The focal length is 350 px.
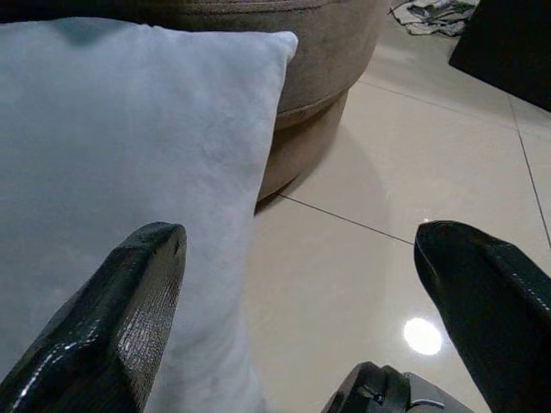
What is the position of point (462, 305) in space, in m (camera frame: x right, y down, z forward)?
(0.044, 0.024, 0.081)

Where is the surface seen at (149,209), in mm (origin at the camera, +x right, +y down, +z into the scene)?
(-71, 3, 194)

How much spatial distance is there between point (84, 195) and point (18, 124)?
4.7 cm

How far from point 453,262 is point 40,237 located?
18.9cm

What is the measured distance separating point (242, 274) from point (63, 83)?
0.551 ft

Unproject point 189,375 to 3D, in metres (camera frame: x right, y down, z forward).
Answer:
(-0.060, 0.119, 0.240)

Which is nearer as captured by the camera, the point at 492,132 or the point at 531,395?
the point at 531,395

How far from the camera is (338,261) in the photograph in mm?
541

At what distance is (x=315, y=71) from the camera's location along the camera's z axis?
40.6cm

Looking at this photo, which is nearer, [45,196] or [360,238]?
[45,196]

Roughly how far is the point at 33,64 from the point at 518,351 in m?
0.232

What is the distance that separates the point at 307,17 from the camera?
34.4 centimetres

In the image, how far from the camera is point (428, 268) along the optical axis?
0.096 meters

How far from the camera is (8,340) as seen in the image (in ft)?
0.634

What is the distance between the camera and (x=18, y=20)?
9.02 inches

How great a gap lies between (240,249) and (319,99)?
0.285 meters

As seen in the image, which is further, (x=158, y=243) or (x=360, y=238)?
(x=360, y=238)

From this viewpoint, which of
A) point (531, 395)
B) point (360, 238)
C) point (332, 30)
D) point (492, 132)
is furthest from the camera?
point (492, 132)

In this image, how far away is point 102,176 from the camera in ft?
0.598

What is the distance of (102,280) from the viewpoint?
0.067m

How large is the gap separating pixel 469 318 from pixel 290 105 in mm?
370

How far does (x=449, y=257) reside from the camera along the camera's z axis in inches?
3.34

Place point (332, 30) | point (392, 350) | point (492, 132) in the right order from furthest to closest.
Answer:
point (492, 132) → point (392, 350) → point (332, 30)
